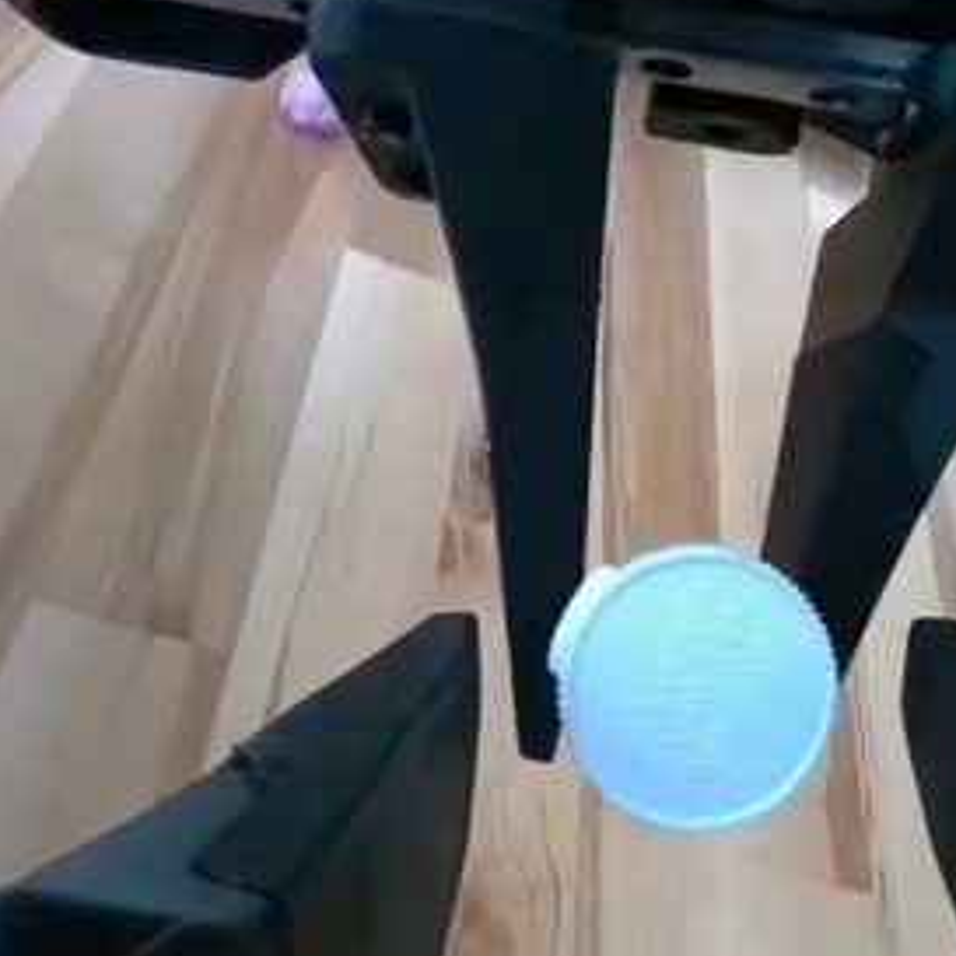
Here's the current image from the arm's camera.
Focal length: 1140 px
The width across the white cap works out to 1.0 inches.
